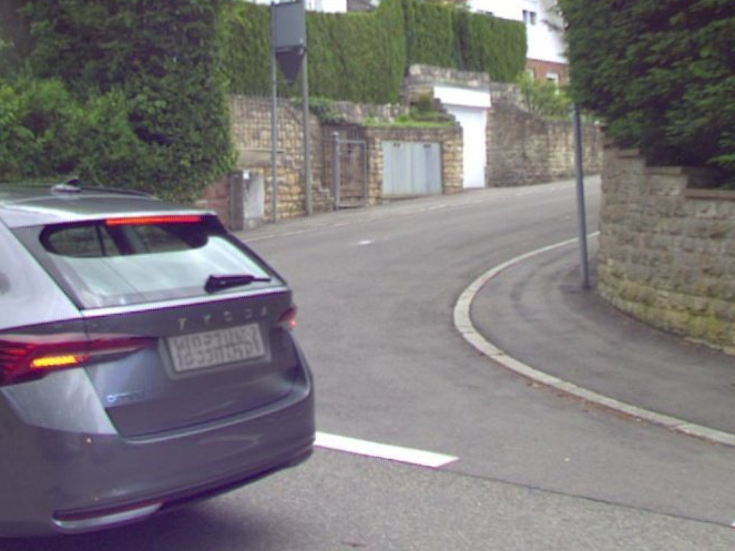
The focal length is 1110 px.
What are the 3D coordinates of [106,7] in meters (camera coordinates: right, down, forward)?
(-4.60, -4.58, 18.81)

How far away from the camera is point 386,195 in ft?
79.4

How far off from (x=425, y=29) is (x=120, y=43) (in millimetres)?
10946

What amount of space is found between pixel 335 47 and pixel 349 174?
129 inches

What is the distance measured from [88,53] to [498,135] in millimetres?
14726

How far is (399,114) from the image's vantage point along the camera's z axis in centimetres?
2700

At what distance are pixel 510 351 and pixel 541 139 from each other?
22.7 metres

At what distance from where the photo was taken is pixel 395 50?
27.3 m

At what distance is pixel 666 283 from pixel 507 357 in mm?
1506

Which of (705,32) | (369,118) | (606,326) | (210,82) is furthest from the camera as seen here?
(369,118)

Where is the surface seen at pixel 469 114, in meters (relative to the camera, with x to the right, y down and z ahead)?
(2.73, -4.30, 30.48)

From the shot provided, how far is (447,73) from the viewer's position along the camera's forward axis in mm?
29926

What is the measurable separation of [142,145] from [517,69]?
1800 centimetres

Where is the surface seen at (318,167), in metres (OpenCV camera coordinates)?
(-1.10, -2.29, 24.09)

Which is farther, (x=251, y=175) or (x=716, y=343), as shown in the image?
(x=251, y=175)

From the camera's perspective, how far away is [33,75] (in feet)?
60.6

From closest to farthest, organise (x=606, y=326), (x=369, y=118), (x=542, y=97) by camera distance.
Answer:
(x=606, y=326)
(x=369, y=118)
(x=542, y=97)

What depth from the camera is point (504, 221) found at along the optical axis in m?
19.1

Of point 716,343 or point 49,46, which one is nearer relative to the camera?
point 716,343

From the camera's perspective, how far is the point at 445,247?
16.0m

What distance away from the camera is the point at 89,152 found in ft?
58.4

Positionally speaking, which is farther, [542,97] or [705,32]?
[542,97]

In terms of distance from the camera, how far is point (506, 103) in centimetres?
3120
